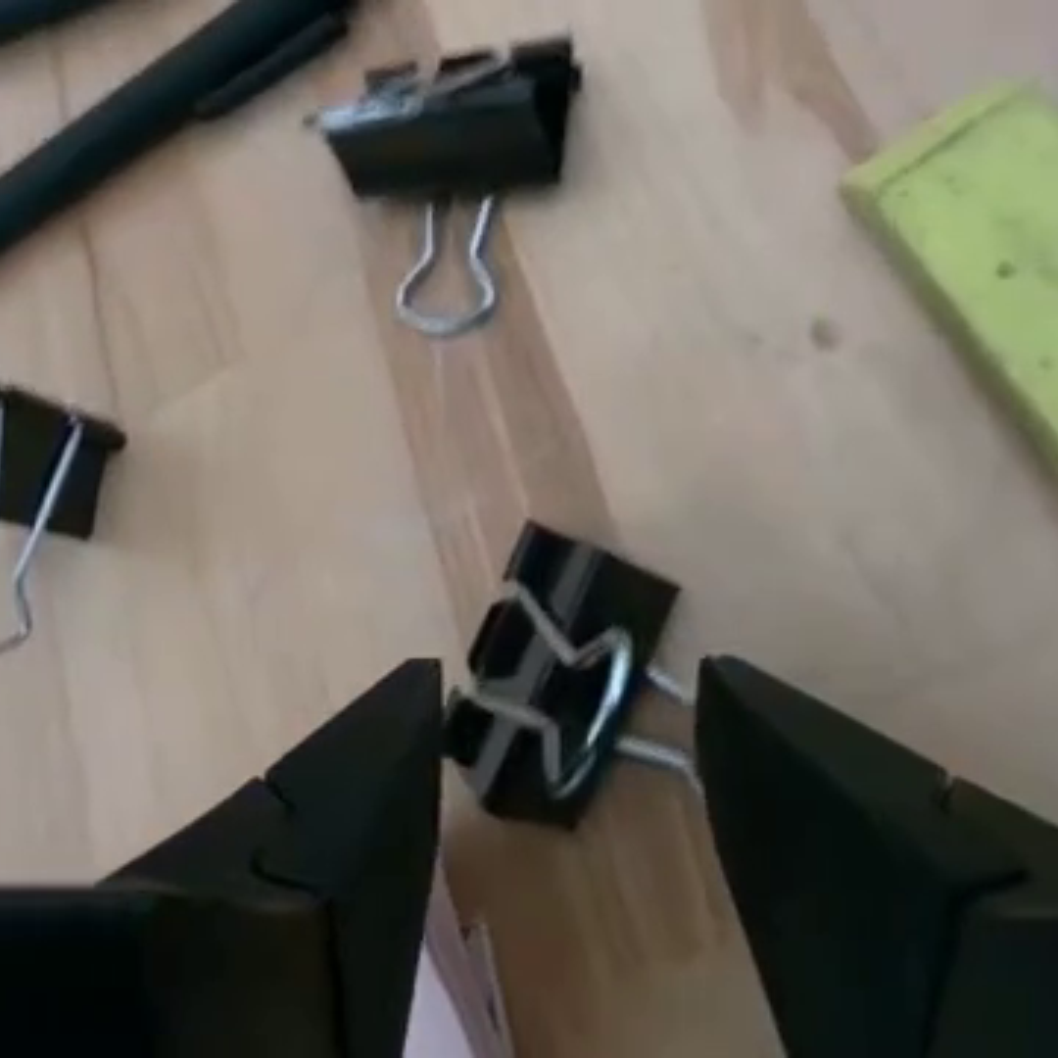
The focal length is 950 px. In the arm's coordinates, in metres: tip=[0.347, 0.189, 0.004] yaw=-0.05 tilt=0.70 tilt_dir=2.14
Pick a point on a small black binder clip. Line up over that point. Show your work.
Small black binder clip: pixel (571, 630)
Where the gripper would land: (578, 696)
Gap right in the image: about 0.000 m
Gap up in the image: about 0.007 m
Image right, in the arm's axes = (cos(yaw), sin(yaw)) = (cos(-0.05), sin(-0.05)) = (0.999, -0.050)
Image up, in the arm's axes = (-sin(yaw), cos(yaw)) = (0.050, 0.999)
Move = gap right * image right + gap up * image up = 0.000 * (0.999, -0.050) + 0.007 * (0.050, 0.999) = (0.000, 0.007) m
Target = tip + move = (0.347, 0.189) + (0.000, 0.007) = (0.347, 0.196) m
Distance to move = sqrt(0.000^2 + 0.007^2) = 0.007 m
Lined up to begin with (within 0.02 m)? 0.007 < 0.02, so yes
